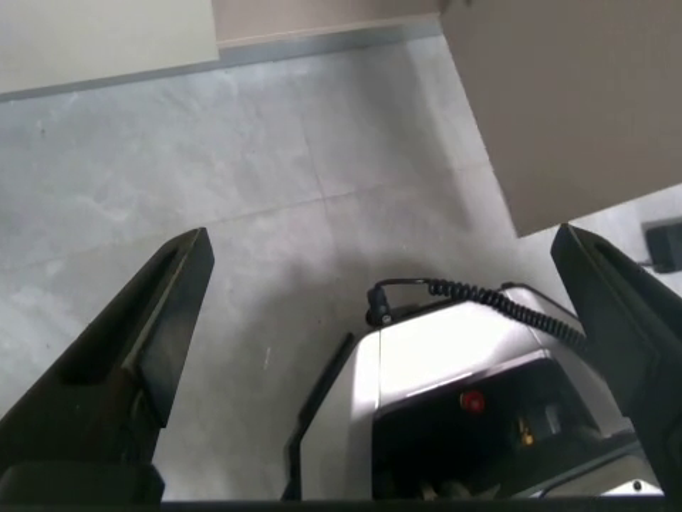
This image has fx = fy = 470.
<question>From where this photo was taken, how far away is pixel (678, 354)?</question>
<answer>~9 cm</answer>
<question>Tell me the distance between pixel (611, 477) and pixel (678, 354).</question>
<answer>~41 cm</answer>
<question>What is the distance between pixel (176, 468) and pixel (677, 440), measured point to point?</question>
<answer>~74 cm</answer>
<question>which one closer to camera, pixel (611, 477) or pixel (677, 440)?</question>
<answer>Pixel (677, 440)</answer>
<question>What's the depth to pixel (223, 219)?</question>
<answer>~75 cm</answer>
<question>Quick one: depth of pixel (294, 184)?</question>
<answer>~78 cm</answer>
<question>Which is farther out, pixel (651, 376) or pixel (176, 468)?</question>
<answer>Pixel (176, 468)</answer>
